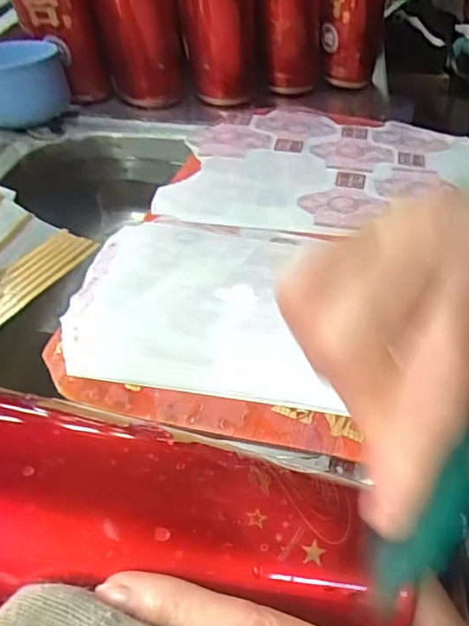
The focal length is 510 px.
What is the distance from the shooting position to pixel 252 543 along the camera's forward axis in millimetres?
154

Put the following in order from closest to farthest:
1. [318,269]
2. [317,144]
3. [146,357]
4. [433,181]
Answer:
[318,269]
[146,357]
[433,181]
[317,144]

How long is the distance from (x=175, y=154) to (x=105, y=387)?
1.186 ft

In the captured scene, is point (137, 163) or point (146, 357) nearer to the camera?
point (146, 357)

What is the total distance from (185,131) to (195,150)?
53 millimetres

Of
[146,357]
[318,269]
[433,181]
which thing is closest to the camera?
[318,269]

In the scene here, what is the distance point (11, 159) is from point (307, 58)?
0.351m

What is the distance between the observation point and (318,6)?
665 millimetres

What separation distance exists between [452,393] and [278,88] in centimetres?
66.0

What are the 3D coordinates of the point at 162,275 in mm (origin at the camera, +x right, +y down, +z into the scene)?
(-51, -20, 441)

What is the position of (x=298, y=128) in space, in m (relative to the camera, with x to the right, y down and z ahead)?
(0.078, -0.185, 0.631)

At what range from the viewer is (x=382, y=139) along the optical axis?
2.028 ft

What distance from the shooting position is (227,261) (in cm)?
44.9

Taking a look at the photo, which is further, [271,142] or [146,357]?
[271,142]

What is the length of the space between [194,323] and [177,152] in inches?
12.09

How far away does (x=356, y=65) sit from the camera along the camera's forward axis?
72.1cm

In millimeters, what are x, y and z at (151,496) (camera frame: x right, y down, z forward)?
(-26, 58, 159)

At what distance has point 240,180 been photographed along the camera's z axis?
55.2 cm

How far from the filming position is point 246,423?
32.3 cm

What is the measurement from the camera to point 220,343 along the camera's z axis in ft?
1.242

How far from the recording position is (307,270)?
0.146m

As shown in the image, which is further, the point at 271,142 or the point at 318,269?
the point at 271,142

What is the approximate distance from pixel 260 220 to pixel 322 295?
370 millimetres
